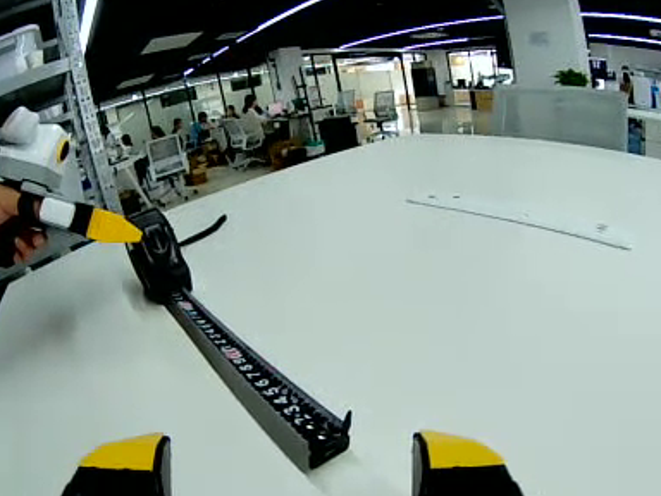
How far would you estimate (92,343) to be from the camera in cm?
27.0

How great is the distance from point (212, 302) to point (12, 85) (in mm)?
1051

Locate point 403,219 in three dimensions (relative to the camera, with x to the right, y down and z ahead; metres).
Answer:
(0.087, -0.034, 0.425)

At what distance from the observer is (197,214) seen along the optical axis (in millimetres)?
611

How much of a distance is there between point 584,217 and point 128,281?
21.59 inches

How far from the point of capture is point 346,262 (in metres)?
0.343

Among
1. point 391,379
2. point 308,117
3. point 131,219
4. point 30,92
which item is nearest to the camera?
point 391,379

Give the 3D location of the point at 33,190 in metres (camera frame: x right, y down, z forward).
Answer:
(-0.264, -0.056, 0.244)

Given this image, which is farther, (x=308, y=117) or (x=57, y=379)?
(x=308, y=117)

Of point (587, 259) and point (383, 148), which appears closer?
point (587, 259)

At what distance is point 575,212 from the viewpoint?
368 mm

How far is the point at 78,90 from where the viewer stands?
0.824 metres

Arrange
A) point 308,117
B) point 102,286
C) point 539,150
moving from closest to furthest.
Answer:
point 102,286, point 539,150, point 308,117

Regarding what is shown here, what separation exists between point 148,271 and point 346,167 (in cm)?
51.9

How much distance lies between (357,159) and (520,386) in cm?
70.6

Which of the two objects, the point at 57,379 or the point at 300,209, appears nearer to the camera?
the point at 57,379

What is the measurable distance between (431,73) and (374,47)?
3.265 ft

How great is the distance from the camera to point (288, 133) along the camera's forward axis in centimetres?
489.5

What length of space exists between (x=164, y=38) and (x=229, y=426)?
5651 mm

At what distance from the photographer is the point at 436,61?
17.039ft

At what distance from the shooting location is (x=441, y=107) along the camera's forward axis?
536.4 centimetres

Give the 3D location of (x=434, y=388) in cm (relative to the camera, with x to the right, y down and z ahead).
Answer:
(5.9, 7.6, 18.4)

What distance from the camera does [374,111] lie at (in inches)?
205.54
